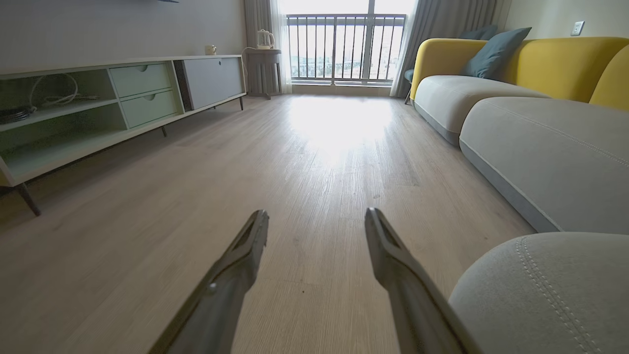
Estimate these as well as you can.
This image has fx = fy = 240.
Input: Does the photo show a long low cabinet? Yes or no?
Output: yes
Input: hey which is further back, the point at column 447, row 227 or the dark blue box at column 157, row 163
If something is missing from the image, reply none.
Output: none
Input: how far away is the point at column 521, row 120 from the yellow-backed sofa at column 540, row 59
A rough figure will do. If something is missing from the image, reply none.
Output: roughly 101cm
